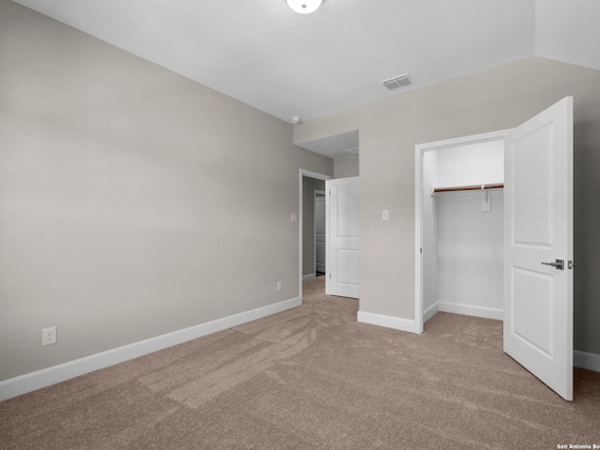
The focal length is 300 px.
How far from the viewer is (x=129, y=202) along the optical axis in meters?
2.73

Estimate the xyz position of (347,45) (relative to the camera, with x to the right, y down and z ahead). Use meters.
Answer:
(0.41, -1.52, 2.51)

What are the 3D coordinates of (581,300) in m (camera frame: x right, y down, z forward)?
(2.38, 0.64, 2.42)

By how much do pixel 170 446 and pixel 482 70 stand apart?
153 inches

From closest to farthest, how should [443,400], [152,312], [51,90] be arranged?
1. [443,400]
2. [51,90]
3. [152,312]

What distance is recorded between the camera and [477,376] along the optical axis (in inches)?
89.3

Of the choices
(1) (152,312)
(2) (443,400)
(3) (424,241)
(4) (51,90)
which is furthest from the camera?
(3) (424,241)

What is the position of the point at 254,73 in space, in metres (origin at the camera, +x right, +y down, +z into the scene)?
(-0.45, -1.54, 3.03)

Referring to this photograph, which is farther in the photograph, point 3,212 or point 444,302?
point 444,302

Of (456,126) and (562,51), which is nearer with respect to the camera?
(562,51)

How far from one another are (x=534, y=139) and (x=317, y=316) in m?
2.99

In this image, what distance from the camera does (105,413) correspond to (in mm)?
1914

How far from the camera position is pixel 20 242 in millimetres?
2179

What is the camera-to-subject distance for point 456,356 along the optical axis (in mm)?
2637

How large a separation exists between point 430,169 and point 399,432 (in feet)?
10.3

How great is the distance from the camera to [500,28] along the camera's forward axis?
2252 mm

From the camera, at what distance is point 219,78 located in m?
3.16

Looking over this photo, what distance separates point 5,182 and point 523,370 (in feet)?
13.5

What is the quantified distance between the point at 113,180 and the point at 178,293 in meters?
1.24

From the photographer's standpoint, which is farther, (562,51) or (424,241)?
(424,241)

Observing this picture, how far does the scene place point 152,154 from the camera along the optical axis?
114 inches

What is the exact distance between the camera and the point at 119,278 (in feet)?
8.75

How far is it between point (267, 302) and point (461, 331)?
239 cm
